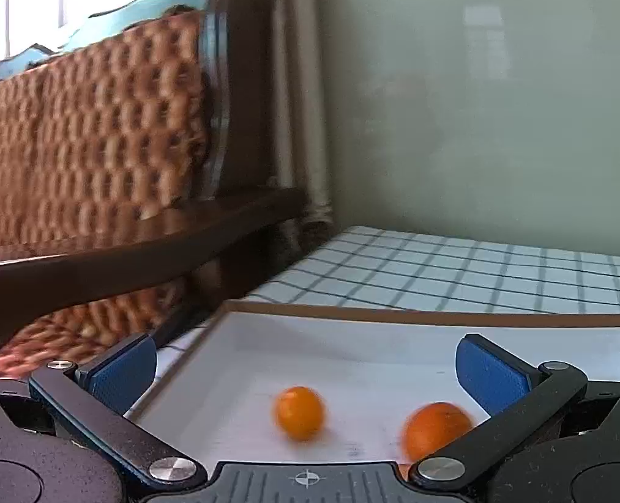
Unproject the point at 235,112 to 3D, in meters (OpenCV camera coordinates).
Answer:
(-0.101, -0.189, 0.598)

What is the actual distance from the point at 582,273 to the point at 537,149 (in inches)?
7.39

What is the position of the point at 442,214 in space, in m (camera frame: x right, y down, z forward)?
(0.197, -0.053, 0.659)

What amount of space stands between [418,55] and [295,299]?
398 millimetres

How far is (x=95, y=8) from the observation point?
40.88 inches

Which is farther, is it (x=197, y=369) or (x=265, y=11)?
(x=265, y=11)

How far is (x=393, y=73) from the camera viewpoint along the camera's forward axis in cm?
63.3

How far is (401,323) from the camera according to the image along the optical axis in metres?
0.327

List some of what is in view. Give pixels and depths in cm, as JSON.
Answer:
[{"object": "grey wall", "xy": [491, 80], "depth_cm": 56.5}, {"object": "shallow white tray", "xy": [430, 330], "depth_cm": 32.2}, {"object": "black grid", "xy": [461, 269], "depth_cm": 51.5}]

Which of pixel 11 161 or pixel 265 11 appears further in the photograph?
pixel 11 161

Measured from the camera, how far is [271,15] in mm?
629

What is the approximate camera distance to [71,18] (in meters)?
1.100

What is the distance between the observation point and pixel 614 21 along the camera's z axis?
1.471ft

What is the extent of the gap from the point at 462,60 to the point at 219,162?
36.7 centimetres

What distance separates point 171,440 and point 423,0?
62.6 cm

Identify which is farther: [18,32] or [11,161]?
[18,32]

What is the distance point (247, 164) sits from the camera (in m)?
0.637

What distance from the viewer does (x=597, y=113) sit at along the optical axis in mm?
502
